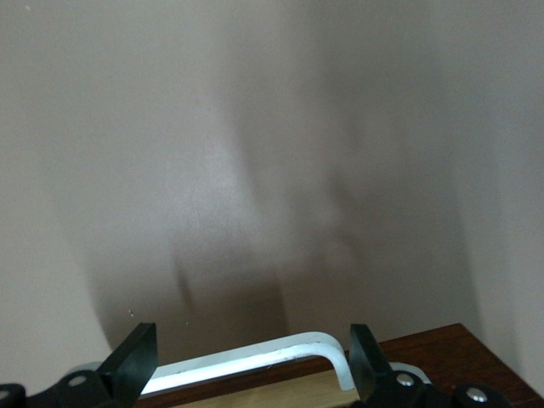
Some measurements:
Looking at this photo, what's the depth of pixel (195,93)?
28.1 centimetres
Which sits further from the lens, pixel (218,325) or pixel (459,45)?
pixel (218,325)
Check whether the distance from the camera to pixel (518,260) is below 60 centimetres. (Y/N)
Y
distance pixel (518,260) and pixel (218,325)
29.0 centimetres
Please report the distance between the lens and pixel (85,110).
28.5 centimetres
